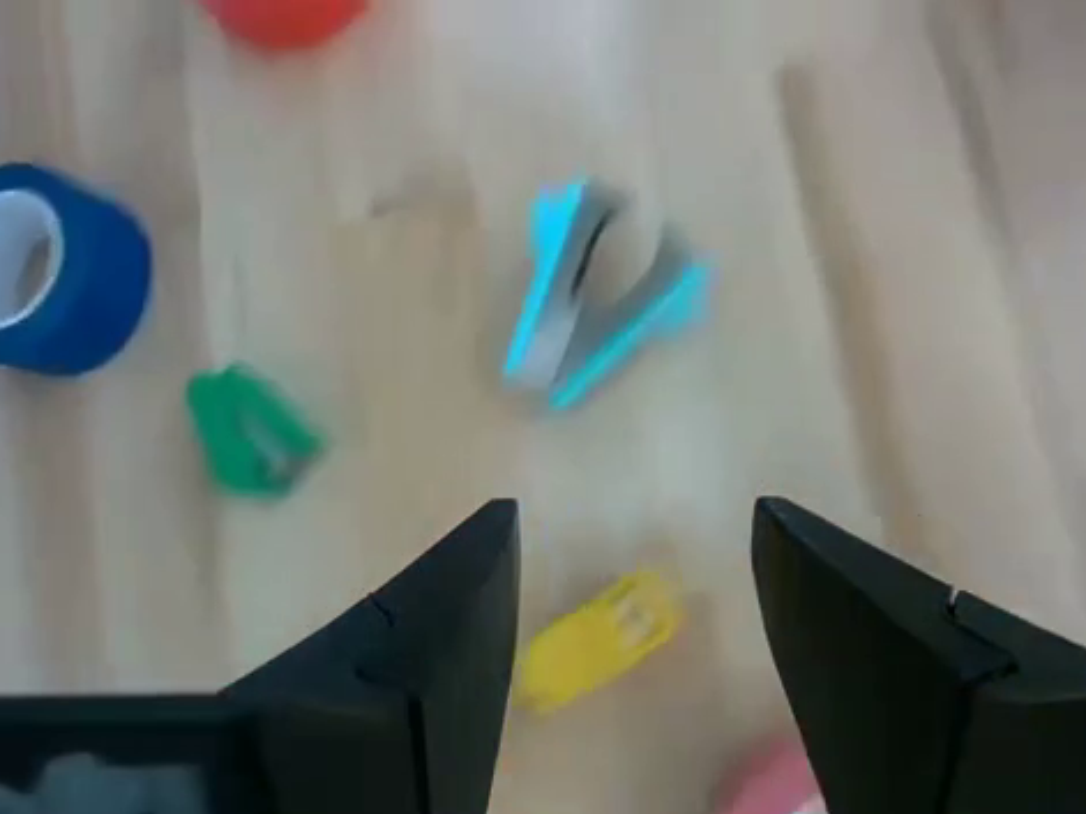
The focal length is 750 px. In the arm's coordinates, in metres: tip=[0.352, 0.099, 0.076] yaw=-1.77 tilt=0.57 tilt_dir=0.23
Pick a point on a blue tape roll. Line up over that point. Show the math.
Blue tape roll: pixel (44, 321)
Where the gripper would land: (710, 533)
Error right in the image ≈ -0.180 m
Error up in the image ≈ 0.058 m
Image right, in the arm's axes = (cos(yaw), sin(yaw)) = (cos(-1.77), sin(-1.77)) = (-0.198, -0.980)
Image up, in the arm's axes = (-sin(yaw), cos(yaw)) = (0.980, -0.198)
Move = error right × image right + error up × image up = -0.180 × (-0.198, -0.980) + 0.058 × (0.980, -0.198) = (0.092, 0.165) m
Target = tip + move = (0.352, 0.099) + (0.092, 0.165) = (0.444, 0.264) m
Length of the move = √(0.092² + 0.165²) = 0.189 m
Already lined up (within 0.02 m)? 0.189 ≥ 0.02, so no
